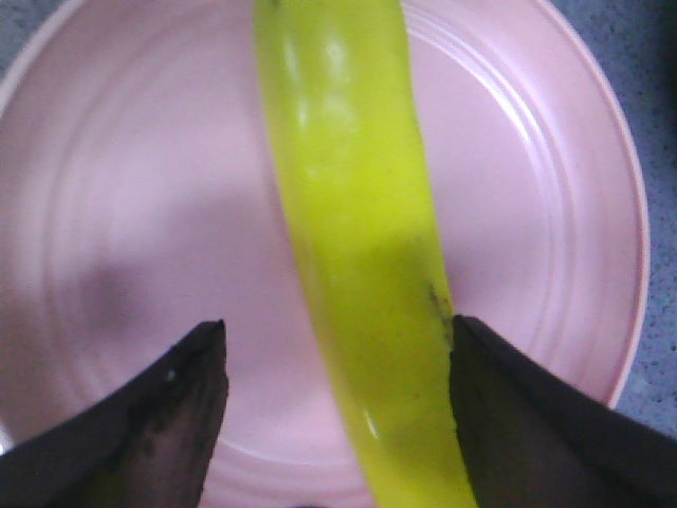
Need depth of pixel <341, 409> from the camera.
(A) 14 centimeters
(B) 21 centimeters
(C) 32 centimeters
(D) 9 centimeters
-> (A) 14 centimeters
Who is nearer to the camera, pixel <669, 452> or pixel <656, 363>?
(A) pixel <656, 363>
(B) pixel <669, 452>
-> (B) pixel <669, 452>
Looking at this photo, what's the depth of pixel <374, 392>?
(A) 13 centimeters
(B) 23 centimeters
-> (A) 13 centimeters
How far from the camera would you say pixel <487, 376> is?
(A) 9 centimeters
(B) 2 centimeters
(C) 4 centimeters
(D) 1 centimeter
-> (A) 9 centimeters
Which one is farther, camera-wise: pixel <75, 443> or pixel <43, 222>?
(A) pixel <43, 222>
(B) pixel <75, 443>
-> (A) pixel <43, 222>
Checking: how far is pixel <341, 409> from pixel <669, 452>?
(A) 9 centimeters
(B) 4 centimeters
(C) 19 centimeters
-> (A) 9 centimeters
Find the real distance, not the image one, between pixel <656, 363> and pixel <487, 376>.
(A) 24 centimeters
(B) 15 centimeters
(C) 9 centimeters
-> (B) 15 centimeters
